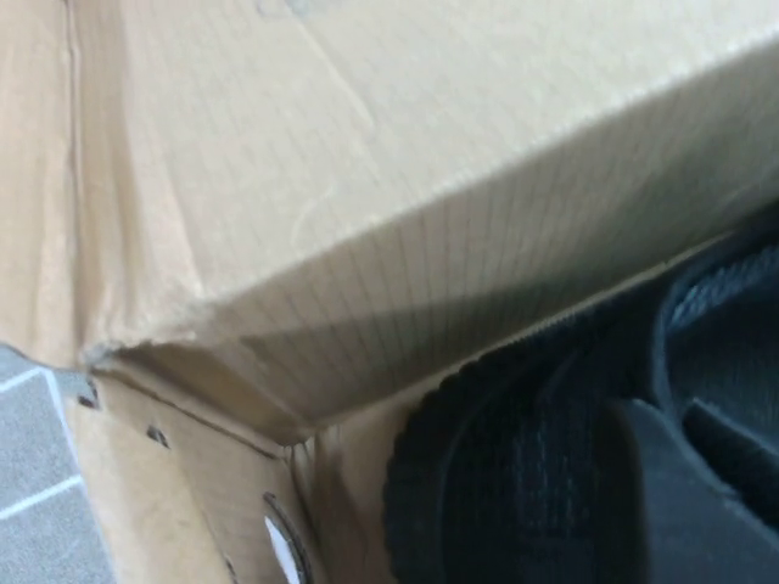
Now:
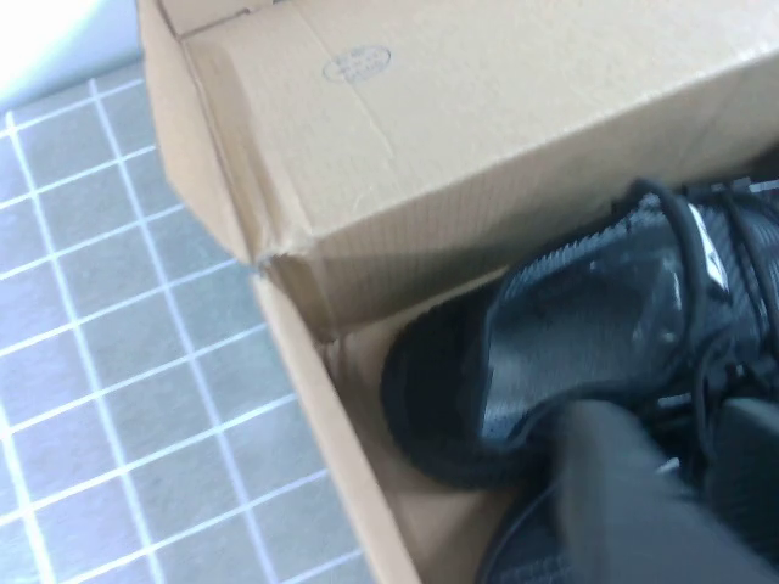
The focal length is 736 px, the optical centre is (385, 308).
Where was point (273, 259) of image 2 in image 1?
[121, 355]
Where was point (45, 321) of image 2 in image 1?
out of view
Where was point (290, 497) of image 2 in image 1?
out of view
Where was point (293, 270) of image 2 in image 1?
[186, 364]
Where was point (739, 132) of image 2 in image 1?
out of view
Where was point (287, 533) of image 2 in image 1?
out of view
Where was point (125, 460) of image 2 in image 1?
out of view
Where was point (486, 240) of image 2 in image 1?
[551, 273]
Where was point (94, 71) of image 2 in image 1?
out of view
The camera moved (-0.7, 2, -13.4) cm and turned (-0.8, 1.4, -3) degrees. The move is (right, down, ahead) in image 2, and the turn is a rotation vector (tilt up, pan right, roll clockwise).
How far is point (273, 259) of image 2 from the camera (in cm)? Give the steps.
In image 1: (121, 355)
Lens distortion: small
With the camera's turn undone = (121, 355) rotated by (0.8, -1.4, 3) degrees = (99, 331)
Disparity in x = 99 − 273 = -174 px
Pixels from centre = 99 − 385 = -286 px
Depth = (focal length × move right − pixels from centre × move ahead) ÷ disparity = (736 × (-0.7) − (-286) × (-13.4)) ÷ (-174) = (-515.2 − 3832.4) ÷ (-174) = -4347.6 ÷ (-174) = 25.0 cm
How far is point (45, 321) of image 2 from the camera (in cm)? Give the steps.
In image 1: out of view, so can't triangulate
Depth ≈ 38.2 cm
